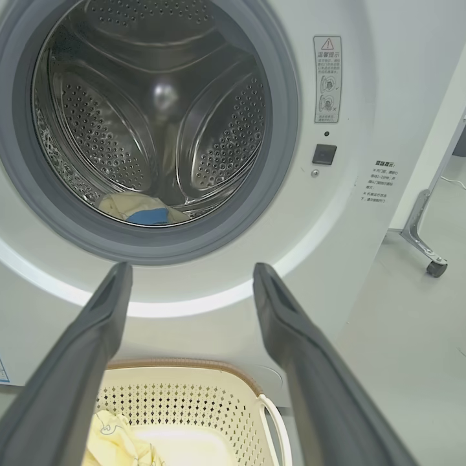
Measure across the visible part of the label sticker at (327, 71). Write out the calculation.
Real size ≈ 8.2 cm
Edge pixels: (327, 36), (327, 122)
Apparent size = 122 − 36 = 86 px
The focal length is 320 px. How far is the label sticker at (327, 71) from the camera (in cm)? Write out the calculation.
Distance from the camera = focal length × real size / apparent size = 320 × 8.2 / 86 = 30.5 cm
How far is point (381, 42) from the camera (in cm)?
28.6
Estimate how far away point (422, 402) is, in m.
0.630
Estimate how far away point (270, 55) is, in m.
0.304
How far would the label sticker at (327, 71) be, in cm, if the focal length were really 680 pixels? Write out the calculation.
Distance from the camera = focal length × real size / apparent size = 680 × 8.2 / 86 = 64.8 cm
